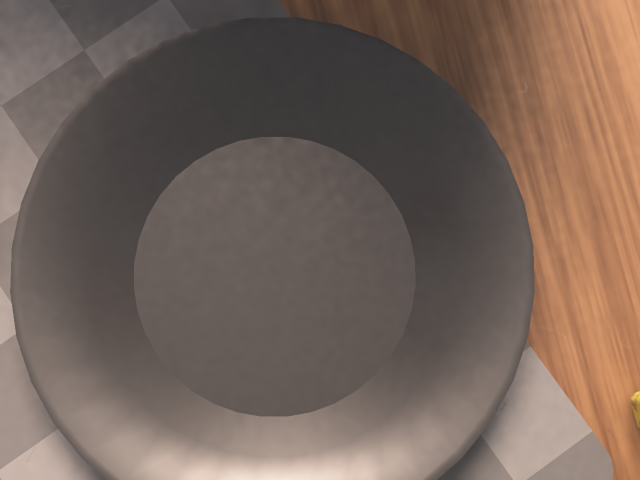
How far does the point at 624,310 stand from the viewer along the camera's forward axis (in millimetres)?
349

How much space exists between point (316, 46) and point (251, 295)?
0.272 ft

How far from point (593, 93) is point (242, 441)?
16.5 cm

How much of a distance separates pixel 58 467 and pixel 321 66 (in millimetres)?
154

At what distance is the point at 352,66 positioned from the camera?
1.116 feet

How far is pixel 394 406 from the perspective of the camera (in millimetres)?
332

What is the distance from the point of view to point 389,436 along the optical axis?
1.077 ft

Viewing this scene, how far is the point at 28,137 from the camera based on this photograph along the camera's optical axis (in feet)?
1.156

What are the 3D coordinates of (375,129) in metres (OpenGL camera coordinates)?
(0.018, 0.036, -0.344)

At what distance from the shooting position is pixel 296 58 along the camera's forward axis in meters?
0.341

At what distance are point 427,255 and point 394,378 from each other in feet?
0.135

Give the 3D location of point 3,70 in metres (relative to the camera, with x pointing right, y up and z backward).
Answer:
(-0.107, 0.057, -0.355)

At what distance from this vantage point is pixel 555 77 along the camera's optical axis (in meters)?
0.359

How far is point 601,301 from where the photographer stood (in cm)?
34.9

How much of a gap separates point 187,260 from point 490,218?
0.099m

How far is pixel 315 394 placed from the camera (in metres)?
0.338

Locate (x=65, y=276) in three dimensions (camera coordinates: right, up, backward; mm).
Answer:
(-80, -12, -333)

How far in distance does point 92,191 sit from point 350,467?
4.70 inches
